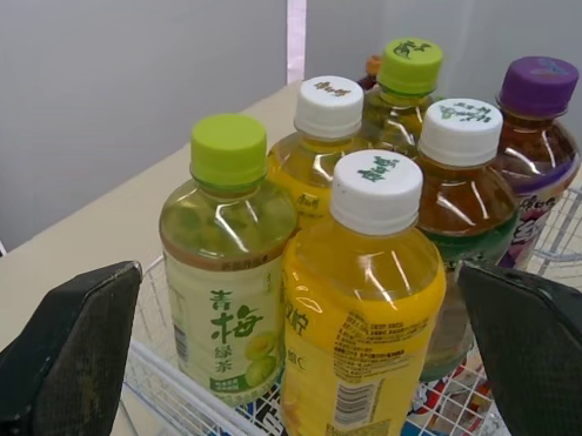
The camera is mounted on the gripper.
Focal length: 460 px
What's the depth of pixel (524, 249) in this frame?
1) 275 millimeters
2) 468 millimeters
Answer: 1) 275 millimeters
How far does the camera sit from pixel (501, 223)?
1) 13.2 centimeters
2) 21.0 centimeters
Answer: 2) 21.0 centimeters
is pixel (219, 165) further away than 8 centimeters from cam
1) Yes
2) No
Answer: 1) Yes
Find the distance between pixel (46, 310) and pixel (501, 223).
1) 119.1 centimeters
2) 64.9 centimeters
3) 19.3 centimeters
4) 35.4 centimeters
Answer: 3) 19.3 centimeters
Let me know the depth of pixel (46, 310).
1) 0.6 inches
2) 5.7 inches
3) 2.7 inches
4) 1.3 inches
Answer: 3) 2.7 inches
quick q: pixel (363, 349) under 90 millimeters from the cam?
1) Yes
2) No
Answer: 2) No
